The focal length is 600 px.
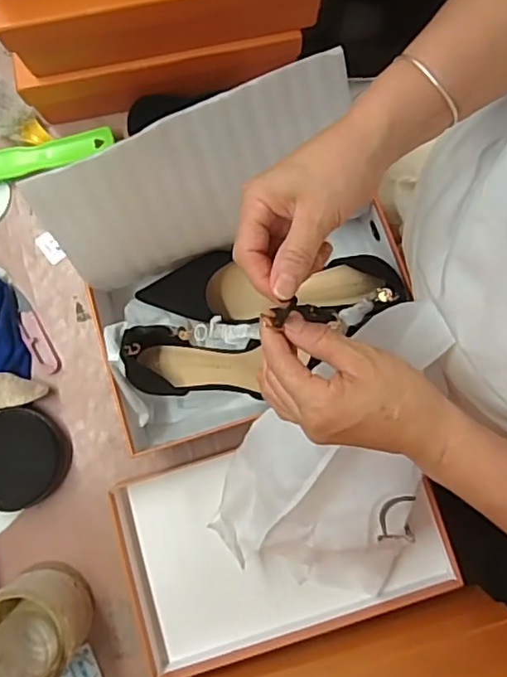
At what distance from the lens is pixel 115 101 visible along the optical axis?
62.4cm

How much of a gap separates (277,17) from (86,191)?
25.4 cm

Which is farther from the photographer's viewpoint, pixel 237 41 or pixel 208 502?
pixel 208 502

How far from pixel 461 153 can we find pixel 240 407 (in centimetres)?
32.4

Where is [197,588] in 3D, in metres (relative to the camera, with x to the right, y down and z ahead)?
(-0.054, 0.231, 0.614)

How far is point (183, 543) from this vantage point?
61.4 centimetres

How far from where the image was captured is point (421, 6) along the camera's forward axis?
1.161 meters

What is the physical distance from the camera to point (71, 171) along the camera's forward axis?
43.6cm

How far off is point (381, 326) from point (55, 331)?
13.52 inches

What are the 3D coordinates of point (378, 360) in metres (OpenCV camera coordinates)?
(0.077, 0.011, 0.381)

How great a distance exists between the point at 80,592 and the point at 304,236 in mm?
426

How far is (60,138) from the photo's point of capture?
62.6 cm

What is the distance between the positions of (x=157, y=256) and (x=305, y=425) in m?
0.238

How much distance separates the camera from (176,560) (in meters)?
0.614

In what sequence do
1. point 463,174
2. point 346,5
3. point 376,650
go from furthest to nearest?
point 346,5 > point 376,650 > point 463,174

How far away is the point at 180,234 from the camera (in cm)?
52.9

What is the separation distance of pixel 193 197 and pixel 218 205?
0.085 ft

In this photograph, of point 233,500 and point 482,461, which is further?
point 233,500

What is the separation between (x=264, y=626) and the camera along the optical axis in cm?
62.1

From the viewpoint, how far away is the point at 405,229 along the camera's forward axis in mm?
566

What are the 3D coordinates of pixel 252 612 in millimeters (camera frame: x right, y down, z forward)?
(-2, 254, 620)

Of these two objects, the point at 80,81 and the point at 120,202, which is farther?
the point at 80,81

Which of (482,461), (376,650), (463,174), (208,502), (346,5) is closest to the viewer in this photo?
(482,461)
